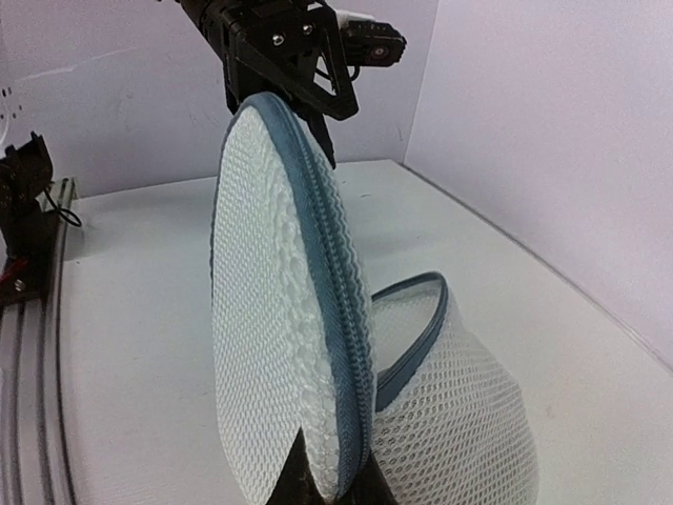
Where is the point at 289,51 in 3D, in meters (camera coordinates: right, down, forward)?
(-0.025, -0.126, 0.199)

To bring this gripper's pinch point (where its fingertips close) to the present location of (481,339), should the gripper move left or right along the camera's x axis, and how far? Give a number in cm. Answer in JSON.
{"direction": "right", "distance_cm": 17.7}

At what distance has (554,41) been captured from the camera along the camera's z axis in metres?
0.489

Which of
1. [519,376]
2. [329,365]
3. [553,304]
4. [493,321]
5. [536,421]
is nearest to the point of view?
[329,365]

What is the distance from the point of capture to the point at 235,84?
226 millimetres

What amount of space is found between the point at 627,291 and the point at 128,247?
31.24 inches

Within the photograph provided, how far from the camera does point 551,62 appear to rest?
510mm

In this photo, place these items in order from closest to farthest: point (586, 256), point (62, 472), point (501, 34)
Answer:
point (62, 472) < point (586, 256) < point (501, 34)

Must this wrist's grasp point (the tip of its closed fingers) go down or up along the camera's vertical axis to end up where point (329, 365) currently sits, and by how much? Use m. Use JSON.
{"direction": "up", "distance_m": 0.030}

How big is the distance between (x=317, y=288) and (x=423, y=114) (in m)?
0.865

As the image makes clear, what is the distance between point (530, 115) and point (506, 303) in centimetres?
38.2

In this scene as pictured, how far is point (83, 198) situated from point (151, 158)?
0.148 m

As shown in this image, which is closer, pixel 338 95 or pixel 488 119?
pixel 338 95

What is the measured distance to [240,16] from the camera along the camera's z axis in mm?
191

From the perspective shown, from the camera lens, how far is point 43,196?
0.462 metres

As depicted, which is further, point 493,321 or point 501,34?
point 501,34

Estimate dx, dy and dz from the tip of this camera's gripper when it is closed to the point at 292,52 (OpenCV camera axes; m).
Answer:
(-0.023, -0.177, 0.107)

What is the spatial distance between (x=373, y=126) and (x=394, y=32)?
0.588m

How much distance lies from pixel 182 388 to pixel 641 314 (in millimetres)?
688

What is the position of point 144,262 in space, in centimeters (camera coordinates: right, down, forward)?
(-23.8, 1.1, 42.4)

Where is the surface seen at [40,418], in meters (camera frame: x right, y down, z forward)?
(-0.248, 0.141, 0.218)

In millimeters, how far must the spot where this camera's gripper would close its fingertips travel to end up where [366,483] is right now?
33

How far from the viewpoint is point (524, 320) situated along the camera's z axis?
0.429 meters

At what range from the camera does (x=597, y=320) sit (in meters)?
0.444

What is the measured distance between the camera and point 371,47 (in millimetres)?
261

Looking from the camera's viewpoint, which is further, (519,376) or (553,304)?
(553,304)

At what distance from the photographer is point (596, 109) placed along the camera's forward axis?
463 mm
